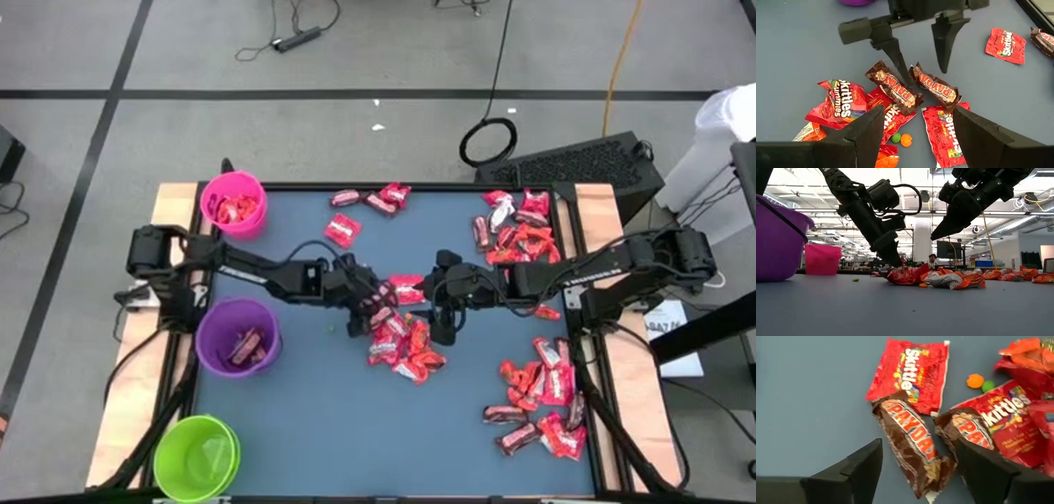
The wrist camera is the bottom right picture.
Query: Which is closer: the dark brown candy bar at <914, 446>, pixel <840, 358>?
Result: The dark brown candy bar at <914, 446>, it seems.
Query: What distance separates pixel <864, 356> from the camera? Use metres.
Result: Somewhere near 0.177m.
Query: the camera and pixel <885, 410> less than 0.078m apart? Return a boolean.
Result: False
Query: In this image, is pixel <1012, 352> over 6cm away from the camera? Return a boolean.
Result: True
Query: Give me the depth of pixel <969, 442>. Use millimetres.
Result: That's 95mm.
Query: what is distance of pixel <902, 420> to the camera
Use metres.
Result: I'd estimate 0.118m.
